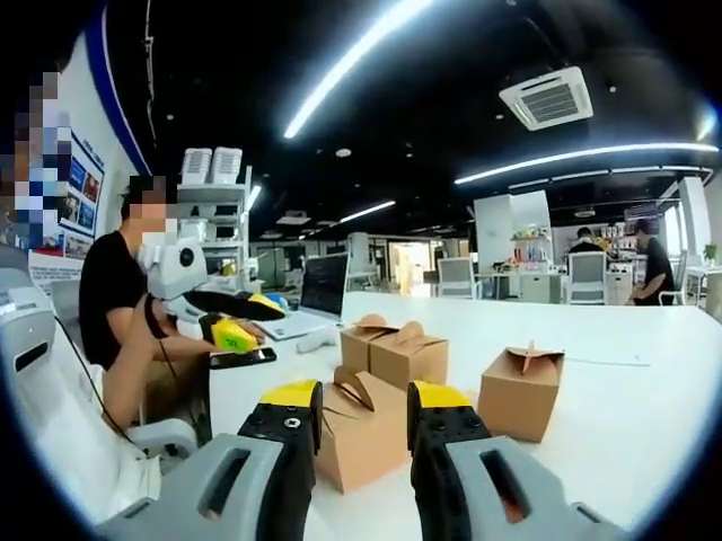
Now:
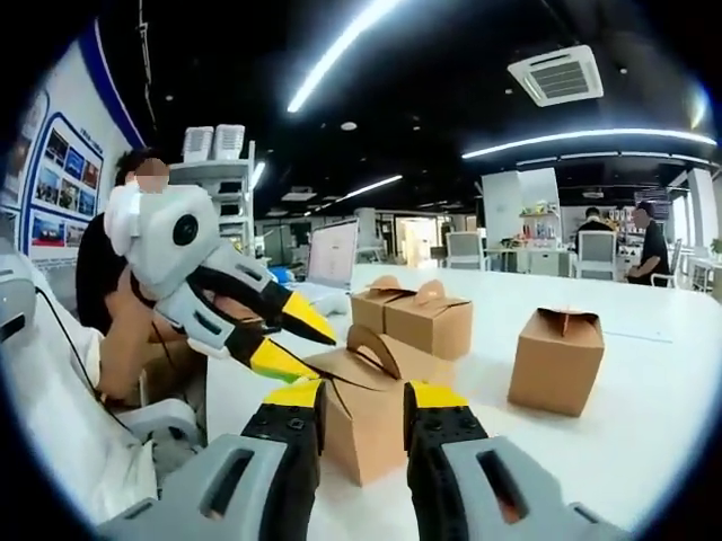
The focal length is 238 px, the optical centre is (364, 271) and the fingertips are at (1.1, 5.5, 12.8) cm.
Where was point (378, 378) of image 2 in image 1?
[357, 409]
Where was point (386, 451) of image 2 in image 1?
[363, 466]
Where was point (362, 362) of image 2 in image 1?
[345, 395]
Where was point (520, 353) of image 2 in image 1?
[484, 390]
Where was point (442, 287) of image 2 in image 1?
[421, 327]
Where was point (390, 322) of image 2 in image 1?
[374, 358]
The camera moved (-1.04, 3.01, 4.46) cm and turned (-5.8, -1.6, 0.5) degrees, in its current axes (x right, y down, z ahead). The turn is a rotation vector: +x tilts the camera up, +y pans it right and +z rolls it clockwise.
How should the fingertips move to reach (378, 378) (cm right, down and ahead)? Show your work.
Match in image 1: (357, 409)
Lens distortion: too large to triangulate
Depth ≈ 15.5 cm
Right of the camera ≈ 0.9 cm
Down from the camera ≈ 7.5 cm
From the fingertips = (right, down, depth) − fingertips = (0.9, 7.5, 15.5) − (1.1, 5.5, 12.8) = (-0.2, 2.0, 2.7) cm
Between the fingers? no
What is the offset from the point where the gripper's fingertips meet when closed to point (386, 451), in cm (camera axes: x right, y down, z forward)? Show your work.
Match in image 1: (363, 466)
Lens distortion: too large to triangulate
Depth ≈ 13.5 cm
Right of the camera ≈ 1.5 cm
Down from the camera ≈ 12.9 cm
From the fingertips = (right, down, depth) − fingertips = (1.5, 12.9, 13.5) − (1.1, 5.5, 12.8) = (0.4, 7.4, 0.7) cm
Between the fingers? no
